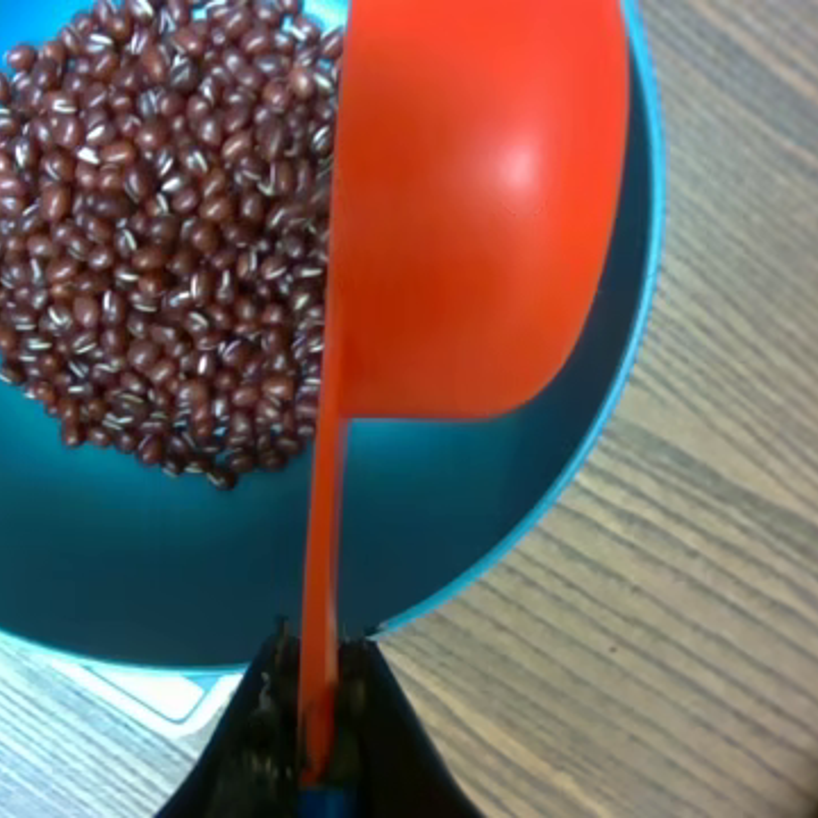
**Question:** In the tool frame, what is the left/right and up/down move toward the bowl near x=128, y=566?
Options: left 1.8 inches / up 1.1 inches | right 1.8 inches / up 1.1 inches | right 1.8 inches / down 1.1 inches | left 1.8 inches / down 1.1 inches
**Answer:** left 1.8 inches / down 1.1 inches

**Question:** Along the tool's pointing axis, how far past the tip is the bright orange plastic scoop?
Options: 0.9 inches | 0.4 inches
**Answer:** 0.9 inches

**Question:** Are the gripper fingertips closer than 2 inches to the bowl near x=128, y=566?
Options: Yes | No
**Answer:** No

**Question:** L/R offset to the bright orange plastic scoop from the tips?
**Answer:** right 0.7 inches

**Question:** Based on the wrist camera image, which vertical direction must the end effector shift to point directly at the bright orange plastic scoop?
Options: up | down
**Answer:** up

